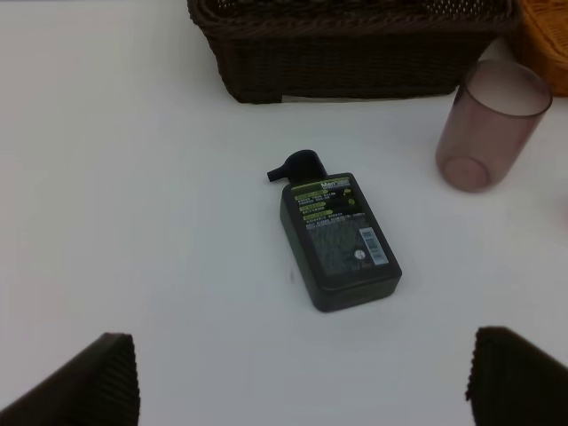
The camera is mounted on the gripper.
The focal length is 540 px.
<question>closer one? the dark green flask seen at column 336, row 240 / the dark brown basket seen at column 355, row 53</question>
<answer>The dark green flask.</answer>
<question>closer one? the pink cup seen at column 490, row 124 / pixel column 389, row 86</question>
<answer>The pink cup seen at column 490, row 124.</answer>
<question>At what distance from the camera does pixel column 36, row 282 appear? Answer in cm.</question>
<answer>Approximately 40.1 cm.</answer>
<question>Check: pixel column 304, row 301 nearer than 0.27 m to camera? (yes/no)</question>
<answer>No.</answer>
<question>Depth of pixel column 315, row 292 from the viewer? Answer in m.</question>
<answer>Approximately 0.387 m.</answer>
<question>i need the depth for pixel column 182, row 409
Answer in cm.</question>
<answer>Approximately 35.1 cm.</answer>
